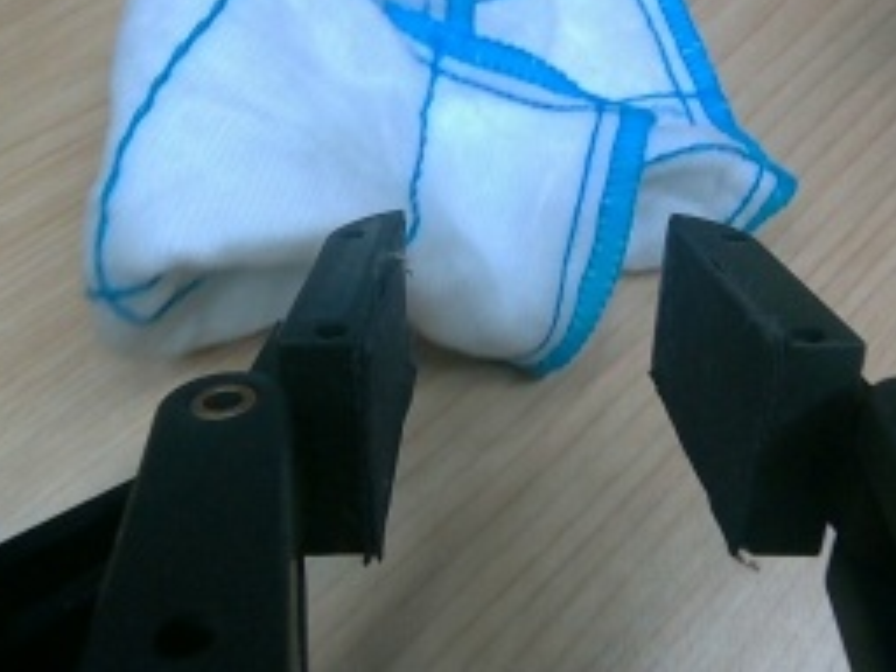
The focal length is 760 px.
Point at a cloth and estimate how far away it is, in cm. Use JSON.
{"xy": [425, 96], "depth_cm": 15.3}
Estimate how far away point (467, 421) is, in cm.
15.3
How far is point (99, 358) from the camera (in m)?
0.160
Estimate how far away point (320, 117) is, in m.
0.145
